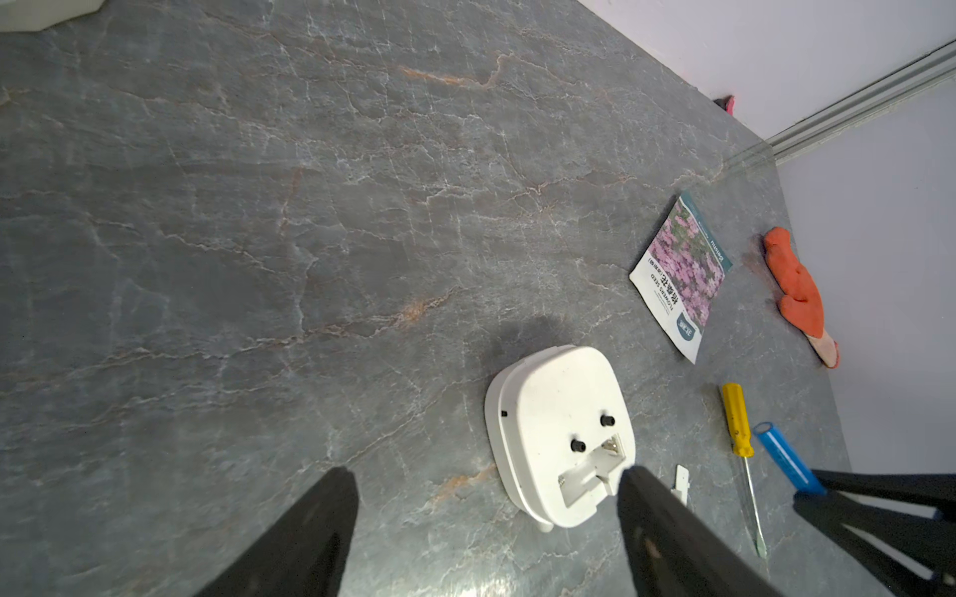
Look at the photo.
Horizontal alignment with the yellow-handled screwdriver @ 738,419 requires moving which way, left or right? right
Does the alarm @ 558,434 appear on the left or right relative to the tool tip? right
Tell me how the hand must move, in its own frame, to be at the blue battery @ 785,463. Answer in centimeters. 19.4 cm right, 10.0 cm down and 8.3 cm forward
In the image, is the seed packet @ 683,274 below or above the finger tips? above
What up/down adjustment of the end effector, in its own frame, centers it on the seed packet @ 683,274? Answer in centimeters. 5.6 cm down
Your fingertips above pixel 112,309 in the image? no
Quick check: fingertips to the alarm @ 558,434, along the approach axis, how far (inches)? 3.1 in
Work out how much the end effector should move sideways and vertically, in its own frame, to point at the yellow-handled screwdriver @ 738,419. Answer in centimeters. 26.3 cm right and 17.5 cm down
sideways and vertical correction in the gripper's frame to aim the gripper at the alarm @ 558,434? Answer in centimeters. 4.5 cm right and 6.9 cm down
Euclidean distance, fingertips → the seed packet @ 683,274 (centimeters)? 34.7 cm
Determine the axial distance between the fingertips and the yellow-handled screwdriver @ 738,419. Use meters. 0.191 m
